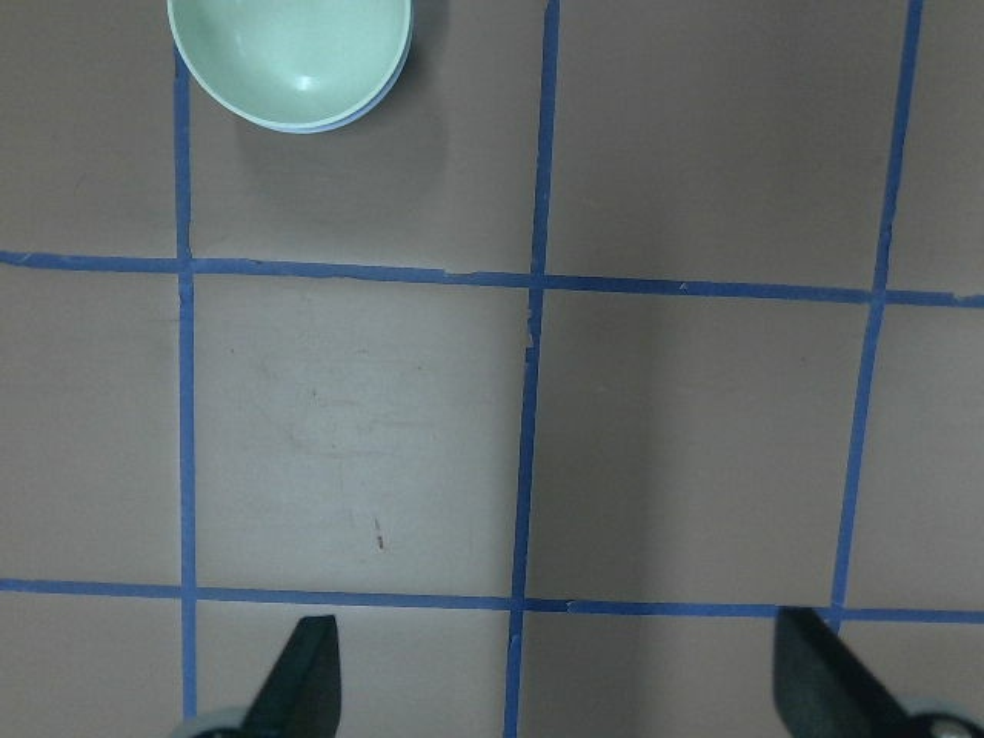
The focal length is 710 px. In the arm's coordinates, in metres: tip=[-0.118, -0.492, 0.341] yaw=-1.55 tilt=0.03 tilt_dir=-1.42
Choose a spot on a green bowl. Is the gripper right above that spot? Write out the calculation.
Green bowl: at (295, 65)
Where the gripper would land: (501, 399)
Gap right in the picture: about -0.130 m
Gap up in the picture: about 0.227 m
Picture right, in the arm's axes = (cos(yaw), sin(yaw)) = (cos(-1.55), sin(-1.55)) = (0.021, -1.000)
Picture up, in the arm's axes = (-sin(yaw), cos(yaw)) = (1.000, 0.021)
Move = gap right * picture right + gap up * picture up = -0.130 * (0.021, -1.000) + 0.227 * (1.000, 0.021) = (0.224, 0.135) m
New position = tip + move = (-0.118, -0.492) + (0.224, 0.135) = (0.106, -0.357) m
Distance to move = sqrt(0.224^2 + 0.135^2) = 0.262 m
Lined up (within 0.02 m)? 0.262 >= 0.02, so no
